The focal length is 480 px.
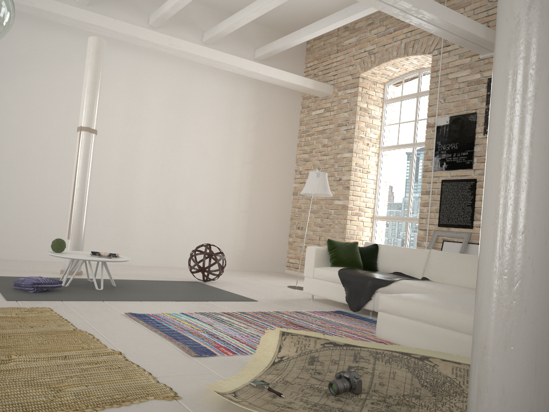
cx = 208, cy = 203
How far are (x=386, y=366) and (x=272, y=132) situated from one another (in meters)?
7.15

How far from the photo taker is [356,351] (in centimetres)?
285

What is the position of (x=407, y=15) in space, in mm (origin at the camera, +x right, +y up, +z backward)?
(2338, 2209, -5613)

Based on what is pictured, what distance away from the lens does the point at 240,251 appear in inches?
361

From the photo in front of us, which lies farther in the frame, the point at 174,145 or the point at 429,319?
the point at 174,145

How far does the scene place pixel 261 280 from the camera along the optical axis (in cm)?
775

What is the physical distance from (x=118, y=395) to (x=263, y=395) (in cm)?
72

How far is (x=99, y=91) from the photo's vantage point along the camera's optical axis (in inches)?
247

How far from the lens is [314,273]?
592 centimetres

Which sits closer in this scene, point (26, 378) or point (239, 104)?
point (26, 378)

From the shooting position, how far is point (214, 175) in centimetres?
887

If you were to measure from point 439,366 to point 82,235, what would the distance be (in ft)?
15.1

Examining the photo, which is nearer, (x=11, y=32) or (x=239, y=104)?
(x=11, y=32)

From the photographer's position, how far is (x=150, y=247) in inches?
325

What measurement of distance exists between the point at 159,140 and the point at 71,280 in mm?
3784

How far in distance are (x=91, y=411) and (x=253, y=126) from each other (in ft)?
25.5

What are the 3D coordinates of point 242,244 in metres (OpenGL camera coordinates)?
(0.65, -0.78, -9.19)

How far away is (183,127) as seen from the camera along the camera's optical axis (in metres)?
8.54

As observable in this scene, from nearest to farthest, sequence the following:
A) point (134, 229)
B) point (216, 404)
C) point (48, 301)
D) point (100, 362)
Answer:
point (216, 404) → point (100, 362) → point (48, 301) → point (134, 229)

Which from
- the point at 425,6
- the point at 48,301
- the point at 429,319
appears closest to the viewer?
the point at 429,319

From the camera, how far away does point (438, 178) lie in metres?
6.95

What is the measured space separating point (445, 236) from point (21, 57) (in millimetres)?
6736

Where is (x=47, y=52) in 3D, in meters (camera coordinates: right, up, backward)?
(-2.49, 2.33, -7.38)
